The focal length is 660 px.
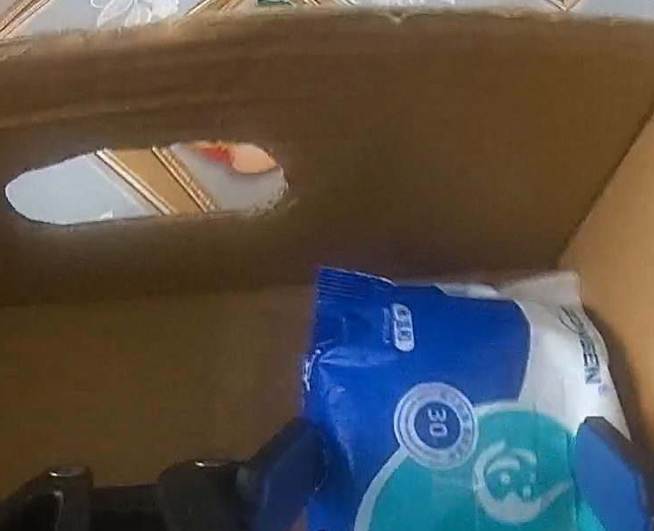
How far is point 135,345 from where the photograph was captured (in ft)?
0.704

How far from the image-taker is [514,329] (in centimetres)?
17.2

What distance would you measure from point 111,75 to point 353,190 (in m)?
0.072

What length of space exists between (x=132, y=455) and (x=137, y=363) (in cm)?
3.1

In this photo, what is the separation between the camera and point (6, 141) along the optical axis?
0.510ft

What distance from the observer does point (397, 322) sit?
17.4 centimetres

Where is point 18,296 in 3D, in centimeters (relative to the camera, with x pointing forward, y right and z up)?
(21.6, -11.0, -1.0)

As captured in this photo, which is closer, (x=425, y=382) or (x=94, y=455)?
(x=425, y=382)

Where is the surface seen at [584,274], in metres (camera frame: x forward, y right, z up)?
(0.190, 0.078, -0.003)

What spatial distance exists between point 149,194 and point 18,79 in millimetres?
105

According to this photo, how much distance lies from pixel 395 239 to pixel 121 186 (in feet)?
0.372

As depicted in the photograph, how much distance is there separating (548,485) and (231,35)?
0.128 m

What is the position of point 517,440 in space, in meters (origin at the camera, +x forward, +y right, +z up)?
(0.154, 0.046, -0.043)

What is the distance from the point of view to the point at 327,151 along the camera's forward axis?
167mm

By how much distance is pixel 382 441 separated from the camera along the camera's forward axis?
0.156 meters

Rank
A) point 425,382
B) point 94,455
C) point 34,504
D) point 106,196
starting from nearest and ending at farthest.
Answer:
point 34,504, point 425,382, point 94,455, point 106,196

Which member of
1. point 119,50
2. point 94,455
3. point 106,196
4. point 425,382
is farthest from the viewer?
point 106,196

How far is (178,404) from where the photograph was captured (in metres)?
0.205

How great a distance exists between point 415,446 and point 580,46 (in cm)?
10.2

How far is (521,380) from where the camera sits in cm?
16.3

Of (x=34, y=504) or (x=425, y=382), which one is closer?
(x=34, y=504)

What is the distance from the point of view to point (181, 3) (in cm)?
29.3
